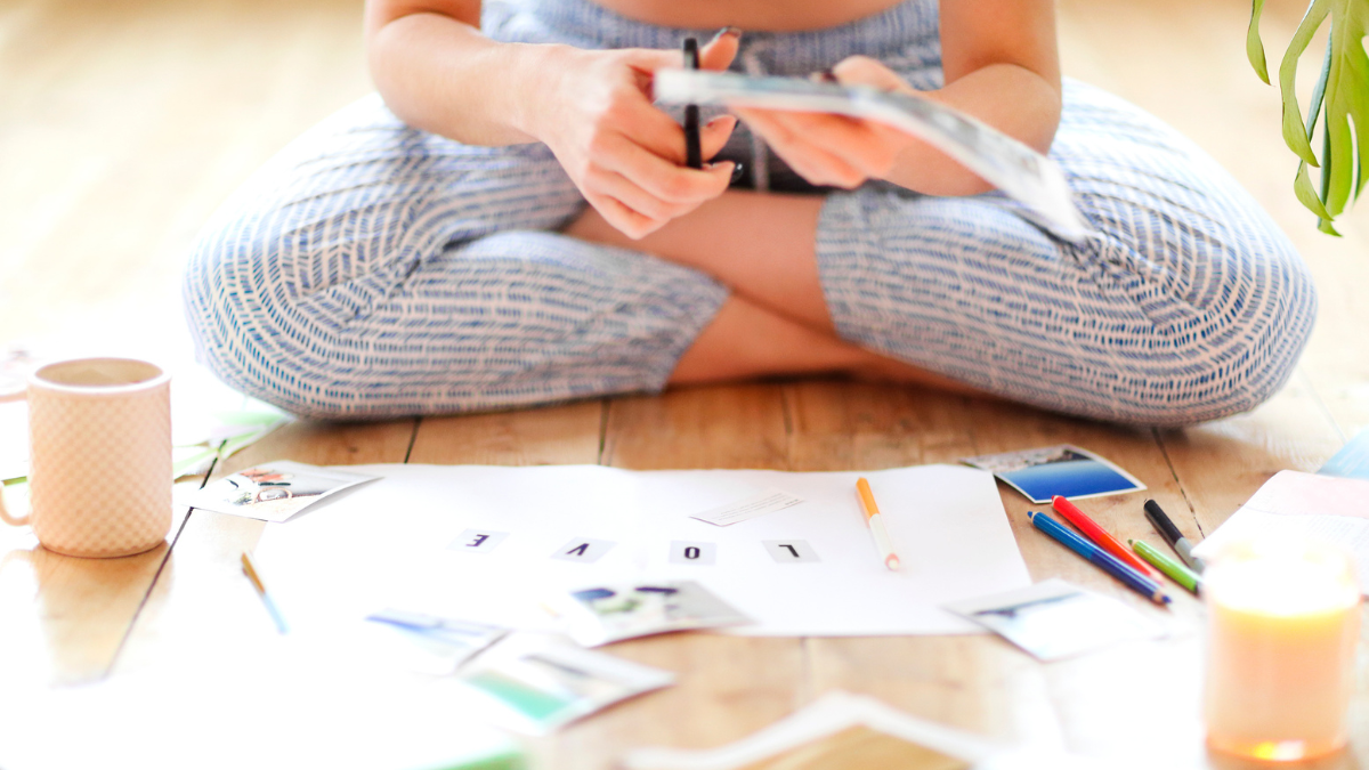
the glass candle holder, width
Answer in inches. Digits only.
2.5
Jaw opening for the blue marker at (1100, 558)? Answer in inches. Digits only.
0.3
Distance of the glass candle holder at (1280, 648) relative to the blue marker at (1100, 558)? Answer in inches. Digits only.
8.3
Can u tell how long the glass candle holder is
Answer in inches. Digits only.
3.8
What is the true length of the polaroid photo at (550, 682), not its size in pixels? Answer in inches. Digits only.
3.9
